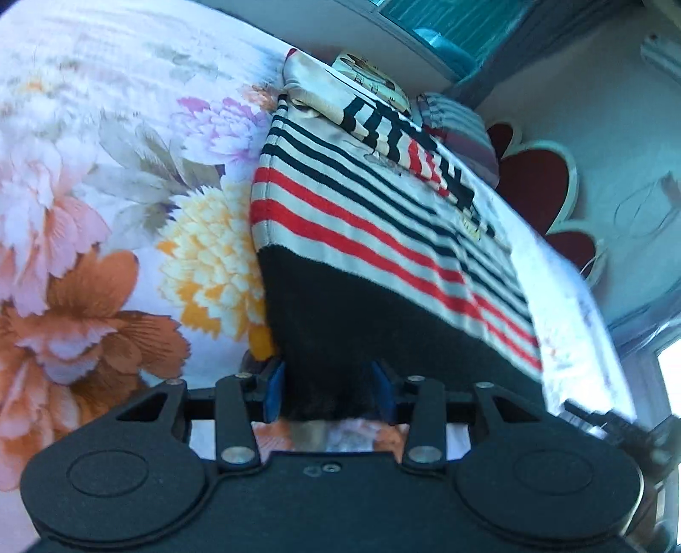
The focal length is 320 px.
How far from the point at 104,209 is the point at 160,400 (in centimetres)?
9.8

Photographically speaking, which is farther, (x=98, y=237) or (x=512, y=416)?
(x=98, y=237)

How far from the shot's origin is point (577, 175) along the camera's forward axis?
124.2cm

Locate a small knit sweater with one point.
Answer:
(366, 221)

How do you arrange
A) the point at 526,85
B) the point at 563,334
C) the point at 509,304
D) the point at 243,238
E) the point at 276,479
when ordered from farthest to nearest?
the point at 526,85, the point at 563,334, the point at 509,304, the point at 243,238, the point at 276,479

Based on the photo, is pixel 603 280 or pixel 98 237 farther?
pixel 603 280

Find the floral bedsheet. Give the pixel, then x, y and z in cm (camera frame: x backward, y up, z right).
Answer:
[107,192], at (-11.9, 4.8, -11.1)

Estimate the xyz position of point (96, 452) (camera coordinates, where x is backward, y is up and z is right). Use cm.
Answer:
(-4.9, -3.7, -5.4)

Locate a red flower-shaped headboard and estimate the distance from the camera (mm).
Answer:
(536, 179), 1480 mm

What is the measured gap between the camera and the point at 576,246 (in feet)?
3.95

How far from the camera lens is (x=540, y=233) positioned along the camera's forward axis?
140.6cm

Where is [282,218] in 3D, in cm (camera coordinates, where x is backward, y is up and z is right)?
(-18.1, 4.1, -3.1)

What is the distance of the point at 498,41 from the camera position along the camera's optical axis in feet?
4.40

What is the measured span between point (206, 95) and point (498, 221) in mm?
517

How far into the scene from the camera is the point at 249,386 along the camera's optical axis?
0.10m

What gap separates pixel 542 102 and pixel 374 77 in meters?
1.32

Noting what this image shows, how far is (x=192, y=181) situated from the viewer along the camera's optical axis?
0.16 meters

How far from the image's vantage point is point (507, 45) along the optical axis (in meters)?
1.32

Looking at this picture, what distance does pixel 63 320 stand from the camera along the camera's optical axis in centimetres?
9.3

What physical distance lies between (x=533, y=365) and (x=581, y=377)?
31.1cm
